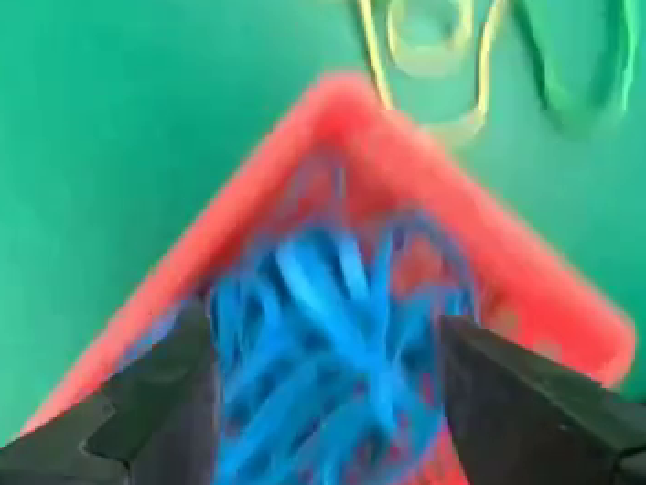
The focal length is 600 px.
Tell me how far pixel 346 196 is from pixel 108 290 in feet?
0.303

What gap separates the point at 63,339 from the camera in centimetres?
21.5

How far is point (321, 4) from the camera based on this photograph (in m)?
0.191

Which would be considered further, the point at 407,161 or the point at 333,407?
the point at 333,407

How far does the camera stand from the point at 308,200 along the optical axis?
7.91 inches

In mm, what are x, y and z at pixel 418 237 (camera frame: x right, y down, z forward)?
(32, -2, 203)

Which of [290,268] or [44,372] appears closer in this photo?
[290,268]

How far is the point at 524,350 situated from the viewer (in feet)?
0.303

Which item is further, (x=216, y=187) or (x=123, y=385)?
(x=216, y=187)

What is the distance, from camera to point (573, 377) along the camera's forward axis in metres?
0.083

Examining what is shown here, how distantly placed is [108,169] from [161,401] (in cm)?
14.7

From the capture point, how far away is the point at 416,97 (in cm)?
20.0

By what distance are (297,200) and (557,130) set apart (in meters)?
0.091

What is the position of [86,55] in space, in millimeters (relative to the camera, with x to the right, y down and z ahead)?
(-78, -62, 190)

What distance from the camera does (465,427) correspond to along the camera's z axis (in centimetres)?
9.8

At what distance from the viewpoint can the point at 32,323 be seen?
213mm

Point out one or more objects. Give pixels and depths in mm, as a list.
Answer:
- red basket [562,317]: 179 mm

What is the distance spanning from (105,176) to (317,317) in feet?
0.291
